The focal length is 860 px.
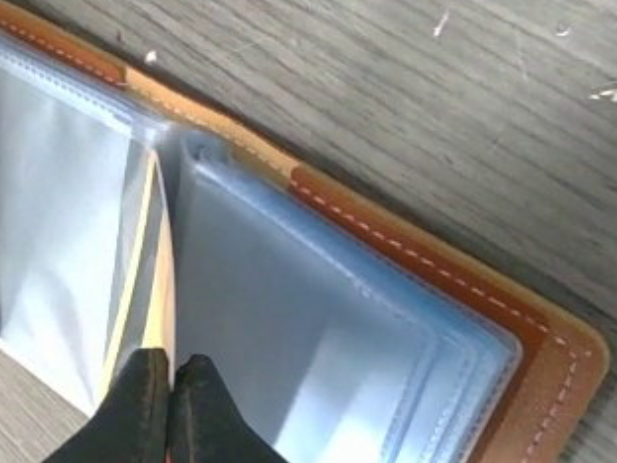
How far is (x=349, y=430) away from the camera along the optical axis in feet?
0.498

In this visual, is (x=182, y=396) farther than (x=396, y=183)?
No

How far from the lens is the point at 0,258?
20.8 cm

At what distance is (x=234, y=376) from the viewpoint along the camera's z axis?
167 millimetres

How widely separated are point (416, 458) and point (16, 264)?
4.41 inches

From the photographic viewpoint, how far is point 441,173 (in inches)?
5.40

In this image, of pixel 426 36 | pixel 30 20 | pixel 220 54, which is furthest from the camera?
pixel 30 20

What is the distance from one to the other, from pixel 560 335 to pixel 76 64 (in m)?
0.107

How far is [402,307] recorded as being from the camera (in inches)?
5.40

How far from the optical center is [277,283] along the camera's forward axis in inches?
5.96

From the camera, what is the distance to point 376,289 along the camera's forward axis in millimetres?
139

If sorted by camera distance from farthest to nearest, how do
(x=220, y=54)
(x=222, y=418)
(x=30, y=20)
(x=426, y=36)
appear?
(x=30, y=20)
(x=220, y=54)
(x=426, y=36)
(x=222, y=418)

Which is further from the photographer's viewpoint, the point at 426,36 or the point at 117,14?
the point at 117,14

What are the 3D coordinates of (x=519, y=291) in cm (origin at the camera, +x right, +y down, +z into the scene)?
(3.1, 0.9, 13.4)

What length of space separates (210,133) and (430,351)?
0.187 ft

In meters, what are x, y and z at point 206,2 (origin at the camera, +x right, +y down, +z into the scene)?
(-0.018, -0.041, 0.153)

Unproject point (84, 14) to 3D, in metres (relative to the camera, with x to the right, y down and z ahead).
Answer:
(-0.046, -0.045, 0.173)

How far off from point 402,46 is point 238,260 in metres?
0.048

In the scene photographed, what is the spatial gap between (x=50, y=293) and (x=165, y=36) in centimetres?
7.3

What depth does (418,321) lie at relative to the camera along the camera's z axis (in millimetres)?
136

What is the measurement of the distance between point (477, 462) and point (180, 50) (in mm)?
90

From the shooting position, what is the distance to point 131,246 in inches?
6.74

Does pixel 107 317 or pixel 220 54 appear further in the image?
pixel 107 317
